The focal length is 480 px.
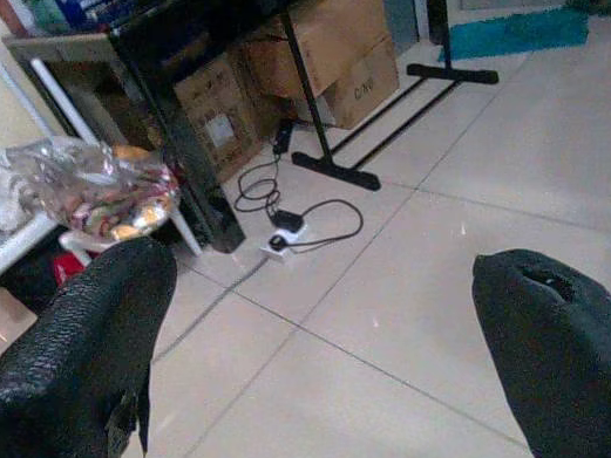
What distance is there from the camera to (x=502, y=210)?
1.187 meters

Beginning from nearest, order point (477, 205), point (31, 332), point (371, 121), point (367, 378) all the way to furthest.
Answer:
point (31, 332) < point (367, 378) < point (477, 205) < point (371, 121)

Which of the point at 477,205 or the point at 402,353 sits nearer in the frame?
the point at 402,353

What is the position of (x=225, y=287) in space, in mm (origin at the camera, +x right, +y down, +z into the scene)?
(-209, 154, 1254)

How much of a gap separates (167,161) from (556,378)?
1.190 metres

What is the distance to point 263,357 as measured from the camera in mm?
1069

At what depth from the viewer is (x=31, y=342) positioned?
6.2 cm

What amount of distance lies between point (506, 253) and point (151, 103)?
3.546 feet

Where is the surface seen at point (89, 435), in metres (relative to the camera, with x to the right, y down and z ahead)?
(-0.028, 0.027, 0.062)

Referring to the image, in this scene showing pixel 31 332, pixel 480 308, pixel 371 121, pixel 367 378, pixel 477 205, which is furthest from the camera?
pixel 371 121

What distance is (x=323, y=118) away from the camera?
1657mm

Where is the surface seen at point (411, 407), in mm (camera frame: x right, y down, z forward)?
(198, 335, 910)

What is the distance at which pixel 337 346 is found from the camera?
3.417 feet

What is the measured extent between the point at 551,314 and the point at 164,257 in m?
0.071

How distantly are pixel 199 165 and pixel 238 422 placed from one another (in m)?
0.622

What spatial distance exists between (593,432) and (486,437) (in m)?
0.883

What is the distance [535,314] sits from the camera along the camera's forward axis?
0.078 m

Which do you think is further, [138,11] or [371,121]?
[371,121]

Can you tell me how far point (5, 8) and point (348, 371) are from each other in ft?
4.318

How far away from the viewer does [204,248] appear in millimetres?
1389

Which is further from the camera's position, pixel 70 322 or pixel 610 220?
pixel 610 220

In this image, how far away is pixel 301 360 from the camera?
1.041m

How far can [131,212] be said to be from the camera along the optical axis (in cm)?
112.4
